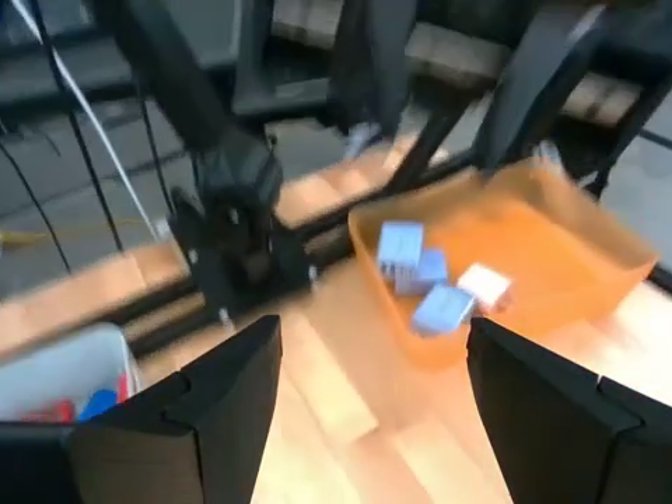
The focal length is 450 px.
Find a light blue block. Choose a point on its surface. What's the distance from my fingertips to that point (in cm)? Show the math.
Where the fingertips would meet: pixel (372, 336), depth ≈ 11.0 cm
Light blue block: pixel (430, 275), depth ≈ 47.8 cm
Forward = object depth − fingertip depth = 47.8 − 11.0 = 36.8 cm
Right of the fingertips ≈ 9.5 cm
Down from the fingertips ≈ 0.0 cm
Total distance = √(forward² + right² + down²) = √(36.8² + 9.5² + 0.0²) = 38.0 cm
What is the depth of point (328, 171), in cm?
67.8
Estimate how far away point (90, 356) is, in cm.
40.5
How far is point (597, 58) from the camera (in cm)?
19.3
